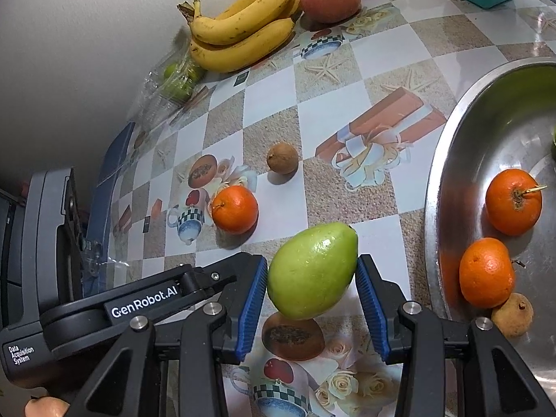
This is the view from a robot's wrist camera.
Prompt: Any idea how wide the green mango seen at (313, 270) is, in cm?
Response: ~5.0 centimeters.

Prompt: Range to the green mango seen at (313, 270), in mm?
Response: ~105 millimeters.

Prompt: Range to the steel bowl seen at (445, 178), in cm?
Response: ~11.9 centimeters.

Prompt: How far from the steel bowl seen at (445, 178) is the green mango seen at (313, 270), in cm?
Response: ~8.3 centimeters.

